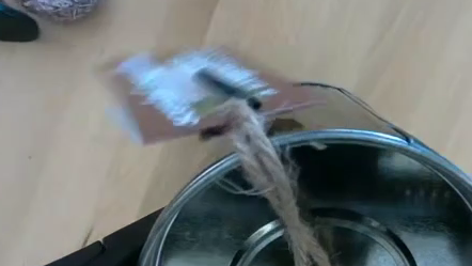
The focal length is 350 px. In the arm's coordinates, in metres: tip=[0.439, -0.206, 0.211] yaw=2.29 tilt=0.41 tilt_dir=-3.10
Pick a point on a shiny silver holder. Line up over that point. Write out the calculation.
Shiny silver holder: pixel (329, 243)
Going straight down, the gripper lands at: (310, 215)
Offset right in the image ≈ -0.006 m (as if seen from straight overhead; perspective puts the point's pixel right of the landing spot)
Offset up in the image ≈ 0.000 m
Image right, in the arm's axes = (cos(yaw), sin(yaw)) = (cos(2.29), sin(2.29)) = (-0.659, 0.752)
Image up, in the arm's axes = (-sin(yaw), cos(yaw)) = (-0.752, -0.659)
Move = offset right × image right + offset up × image up = -0.006 × (-0.659, 0.752) + 0.000 × (-0.752, -0.659) = (0.004, -0.005) m
Target = tip + move = (0.439, -0.206) + (0.004, -0.005) = (0.443, -0.211) m
Length of the move = √(0.004² + (-0.005)²) = 0.006 m
Lined up before the move (within 0.02 m)? 0.006 < 0.02, so yes
